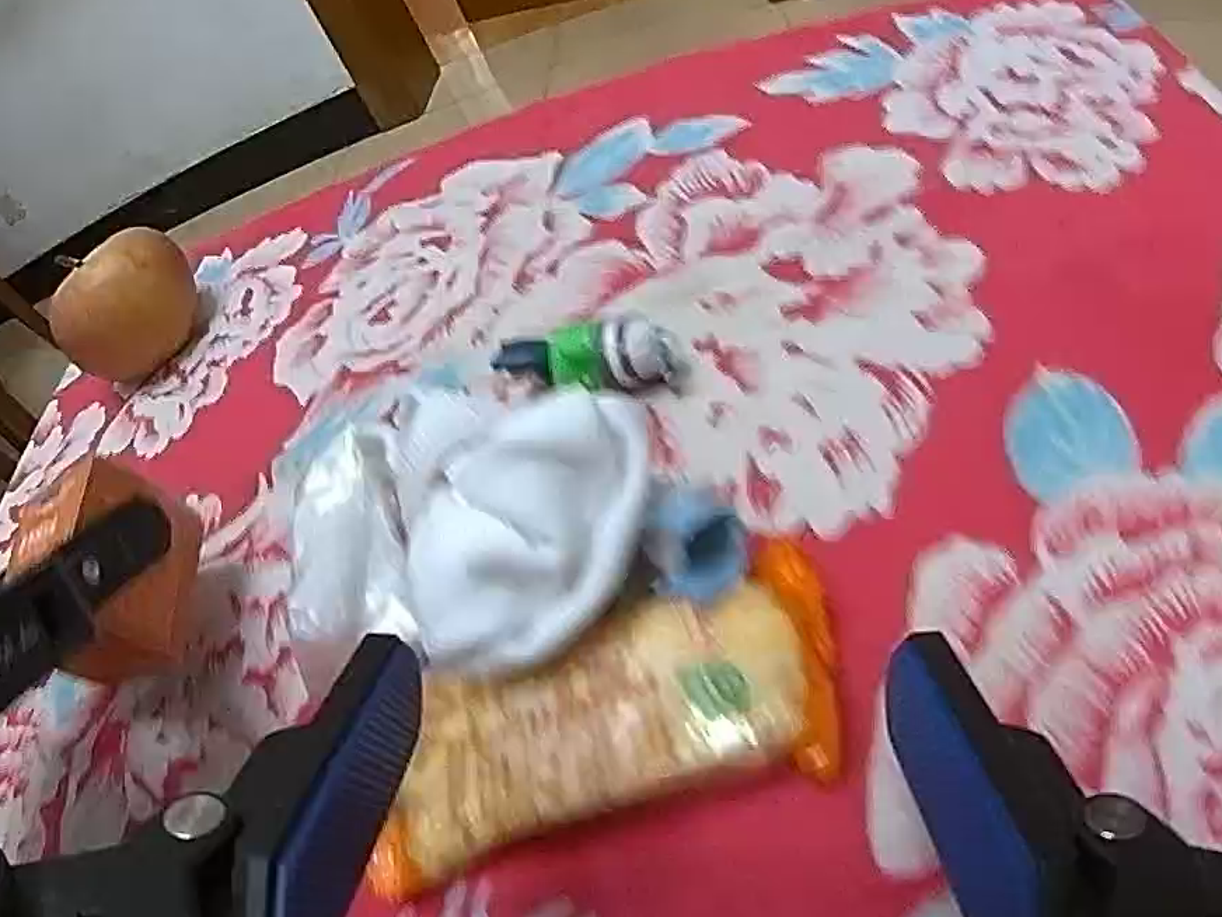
[request] Judging by the image, which way, down or up, should the white rag go to reach the orange-edged snack packet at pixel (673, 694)?
[reply] Down
[request] Measured against the orange-edged snack packet, does the white rag sit left or right in the frame?
[reply] Left
[request] Is the white rag more than 0.9 in wide?
[reply] Yes
